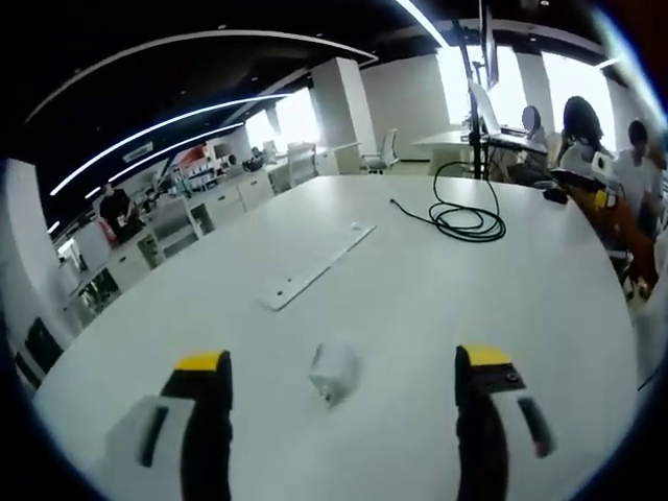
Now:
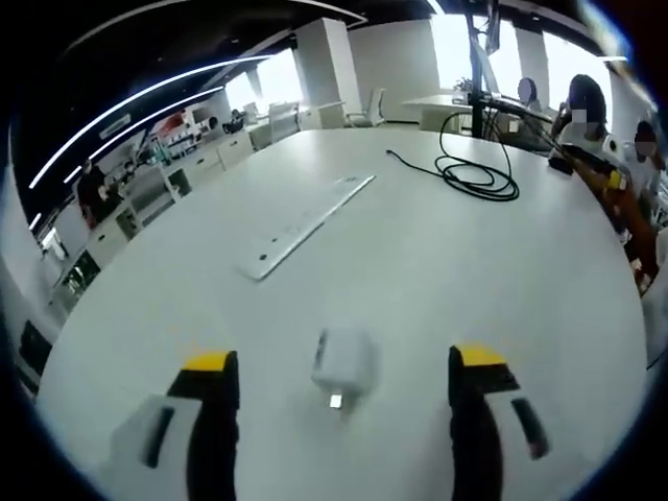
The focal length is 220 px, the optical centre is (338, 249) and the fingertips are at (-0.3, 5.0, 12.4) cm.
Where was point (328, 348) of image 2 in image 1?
[322, 354]
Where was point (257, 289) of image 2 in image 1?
[273, 318]
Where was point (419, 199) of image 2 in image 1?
[413, 246]
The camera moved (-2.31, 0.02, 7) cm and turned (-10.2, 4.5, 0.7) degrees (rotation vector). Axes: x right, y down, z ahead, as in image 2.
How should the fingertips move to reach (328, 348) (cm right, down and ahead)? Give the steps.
In image 1: (322, 354)
Lens distortion: too large to triangulate
Depth by eye ≈ 13.7 cm
Right of the camera ≈ -0.7 cm
Down from the camera ≈ 6.6 cm
From the fingertips = (right, down, depth) - fingertips = (-0.7, 6.6, 13.7) - (-0.3, 5.0, 12.4) = (-0.4, 1.6, 1.3) cm
Between the fingers? maybe
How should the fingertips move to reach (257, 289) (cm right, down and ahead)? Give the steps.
In image 1: (273, 318)
Lens distortion: too large to triangulate
Depth by eye ≈ 23.9 cm
Right of the camera ≈ -9.3 cm
Down from the camera ≈ 4.7 cm
From the fingertips = (right, down, depth) - fingertips = (-9.3, 4.7, 23.9) - (-0.3, 5.0, 12.4) = (-9.0, -0.3, 11.5) cm
Between the fingers? no
